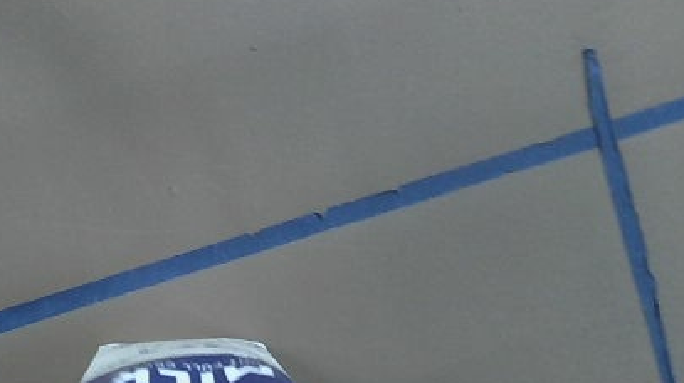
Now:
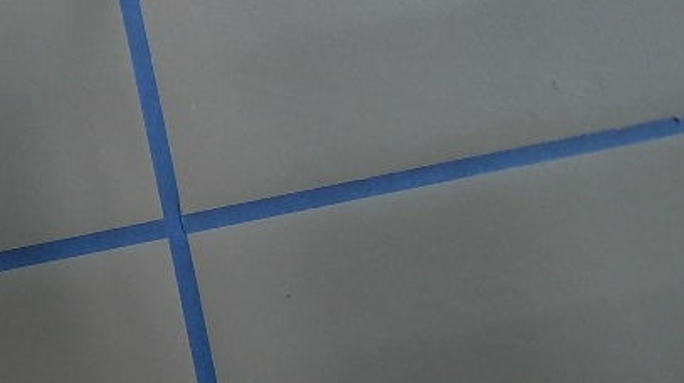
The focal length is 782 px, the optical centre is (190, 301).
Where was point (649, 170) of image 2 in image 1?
[292, 276]
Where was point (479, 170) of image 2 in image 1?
[94, 298]
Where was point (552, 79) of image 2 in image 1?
[167, 185]
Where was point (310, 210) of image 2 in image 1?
out of view
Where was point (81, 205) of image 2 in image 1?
out of view
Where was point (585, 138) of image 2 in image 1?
[214, 248]
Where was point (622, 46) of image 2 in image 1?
[246, 137]
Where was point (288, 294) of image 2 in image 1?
out of view
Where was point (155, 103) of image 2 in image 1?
out of view
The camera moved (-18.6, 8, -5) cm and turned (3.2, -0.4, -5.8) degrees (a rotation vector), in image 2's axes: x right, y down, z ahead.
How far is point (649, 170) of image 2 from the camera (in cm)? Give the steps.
Match in image 1: (292, 276)
Lens distortion: small
With the camera's turn undone = (292, 276) rotated by (-3.2, 0.4, 5.8) degrees = (297, 330)
Shift in x = 297 - 649 = -352 px
Pixels from centre = 297 - 190 = 107 px
Depth = (focal length × move right - pixels from centre × move ahead) / shift = (782 × (-18.6) - 107 × (-5)) / (-352) = (-14545.2 - (-535)) / (-352) = -14010.2 / (-352) = 39.8 cm
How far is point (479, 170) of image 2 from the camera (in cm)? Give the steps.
Match in image 1: (94, 298)
Lens distortion: small
With the camera's turn undone = (94, 298) rotated by (-3.2, 0.4, 5.8) degrees = (98, 332)
Shift in x = 98 - 479 = -381 px
Pixels from centre = 98 - 190 = -92 px
Depth = (focal length × move right - pixels from centre × move ahead) / shift = (782 × (-18.6) - (-92) × (-5)) / (-381) = (-14545.2 - 460) / (-381) = -15005.2 / (-381) = 39.4 cm
